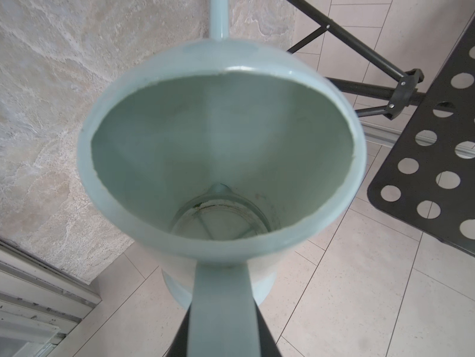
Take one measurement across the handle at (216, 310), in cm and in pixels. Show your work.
True span ≈ 1.8 cm
Edges: (190, 310), (255, 310)
Apparent span = 255 - 190 = 65 px
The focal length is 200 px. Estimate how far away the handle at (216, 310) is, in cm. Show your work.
Depth = focal length × true span / apparent span = 200 × 1.8 / 65 = 5.5 cm
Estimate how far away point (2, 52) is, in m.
0.183
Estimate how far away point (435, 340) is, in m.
0.302
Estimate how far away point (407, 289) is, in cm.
34.5
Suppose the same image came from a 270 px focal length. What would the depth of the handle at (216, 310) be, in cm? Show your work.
Depth = focal length × true span / apparent span = 270 × 1.8 / 65 = 7.5 cm
